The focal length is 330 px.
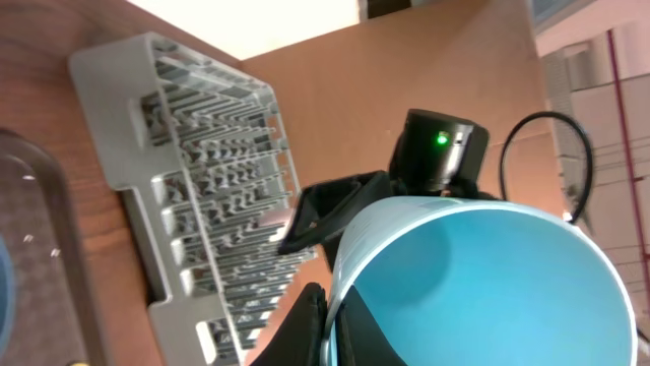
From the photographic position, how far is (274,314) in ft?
2.587

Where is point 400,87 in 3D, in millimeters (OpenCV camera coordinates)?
(198, -259, 892)

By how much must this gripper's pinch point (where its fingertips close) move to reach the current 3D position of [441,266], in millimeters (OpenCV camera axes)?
(49, 1, 44)

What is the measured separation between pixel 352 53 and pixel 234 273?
2.117 ft

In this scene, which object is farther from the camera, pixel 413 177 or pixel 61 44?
pixel 61 44

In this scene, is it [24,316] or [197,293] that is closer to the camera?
[24,316]

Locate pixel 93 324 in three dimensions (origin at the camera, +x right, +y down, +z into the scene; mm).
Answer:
(-239, 144, 334)

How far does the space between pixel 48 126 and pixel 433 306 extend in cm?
40.6

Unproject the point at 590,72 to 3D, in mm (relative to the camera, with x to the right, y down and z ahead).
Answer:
(2085, -880, 2587)

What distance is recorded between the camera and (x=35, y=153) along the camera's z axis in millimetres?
309

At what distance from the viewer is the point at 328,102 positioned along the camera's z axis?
0.926 meters

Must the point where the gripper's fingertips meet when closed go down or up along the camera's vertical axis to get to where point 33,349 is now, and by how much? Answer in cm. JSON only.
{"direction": "down", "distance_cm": 10.8}

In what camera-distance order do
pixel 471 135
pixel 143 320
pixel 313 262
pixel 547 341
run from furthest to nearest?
pixel 313 262 > pixel 143 320 > pixel 471 135 > pixel 547 341

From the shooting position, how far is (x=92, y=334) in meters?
0.331

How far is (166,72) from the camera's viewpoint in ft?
1.558

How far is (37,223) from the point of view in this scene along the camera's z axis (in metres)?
0.305

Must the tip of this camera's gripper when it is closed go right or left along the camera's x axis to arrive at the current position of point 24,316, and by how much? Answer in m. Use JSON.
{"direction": "left", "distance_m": 0.258}

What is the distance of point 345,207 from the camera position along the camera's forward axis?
7.22 inches

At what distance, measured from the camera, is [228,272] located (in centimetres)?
57.6

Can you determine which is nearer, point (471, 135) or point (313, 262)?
point (471, 135)

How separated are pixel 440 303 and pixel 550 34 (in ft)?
7.142

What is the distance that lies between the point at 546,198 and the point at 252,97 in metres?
0.803

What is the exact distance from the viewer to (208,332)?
16.53 inches

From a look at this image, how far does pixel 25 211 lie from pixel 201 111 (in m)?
0.341

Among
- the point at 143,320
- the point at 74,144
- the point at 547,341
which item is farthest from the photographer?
the point at 143,320

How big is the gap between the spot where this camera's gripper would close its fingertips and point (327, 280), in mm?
951

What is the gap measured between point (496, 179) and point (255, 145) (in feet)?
2.101
